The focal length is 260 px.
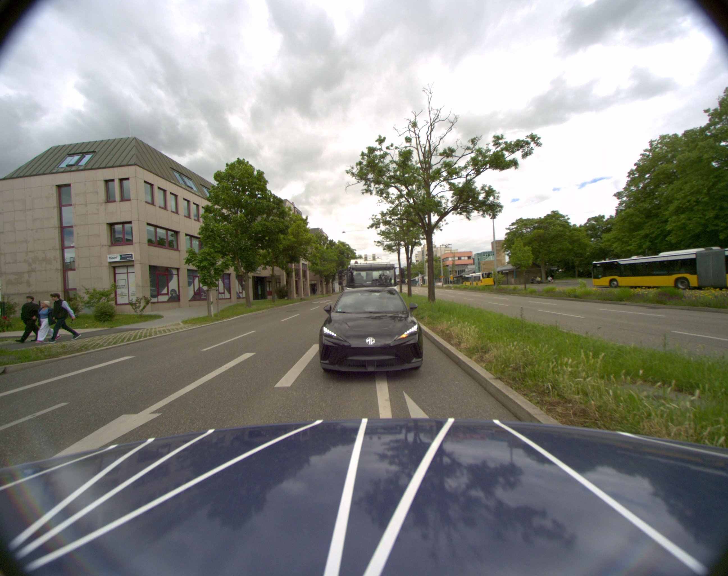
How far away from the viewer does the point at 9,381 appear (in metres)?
5.19

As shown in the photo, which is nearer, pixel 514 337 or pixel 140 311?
pixel 514 337

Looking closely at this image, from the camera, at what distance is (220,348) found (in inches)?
293

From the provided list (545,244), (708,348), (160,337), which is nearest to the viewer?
(708,348)

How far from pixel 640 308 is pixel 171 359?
69.3ft

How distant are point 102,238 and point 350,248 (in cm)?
5927

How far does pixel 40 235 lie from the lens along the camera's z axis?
65.3 feet

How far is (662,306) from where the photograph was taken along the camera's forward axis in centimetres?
1301

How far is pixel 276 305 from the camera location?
72.8 ft

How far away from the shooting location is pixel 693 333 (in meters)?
7.29

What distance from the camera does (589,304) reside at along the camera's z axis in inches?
661

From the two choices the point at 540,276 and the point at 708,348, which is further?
the point at 540,276

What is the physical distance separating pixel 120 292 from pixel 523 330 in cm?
2649

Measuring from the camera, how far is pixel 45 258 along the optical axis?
19.9 metres

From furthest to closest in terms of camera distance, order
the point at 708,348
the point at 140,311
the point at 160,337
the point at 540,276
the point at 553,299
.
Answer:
the point at 540,276 > the point at 553,299 > the point at 140,311 > the point at 160,337 > the point at 708,348

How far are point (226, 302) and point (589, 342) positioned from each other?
1245 inches

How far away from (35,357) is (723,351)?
1708cm

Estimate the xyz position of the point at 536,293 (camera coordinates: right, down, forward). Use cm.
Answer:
(1589, 28, 2382)

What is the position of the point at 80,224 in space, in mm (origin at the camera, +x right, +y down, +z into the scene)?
(-21810, -5068, 19541)

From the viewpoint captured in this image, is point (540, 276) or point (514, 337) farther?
point (540, 276)

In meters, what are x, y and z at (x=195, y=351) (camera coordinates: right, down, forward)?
(-4.77, 1.72, 7.19)

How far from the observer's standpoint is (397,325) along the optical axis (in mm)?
4585

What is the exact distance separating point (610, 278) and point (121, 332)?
130 feet
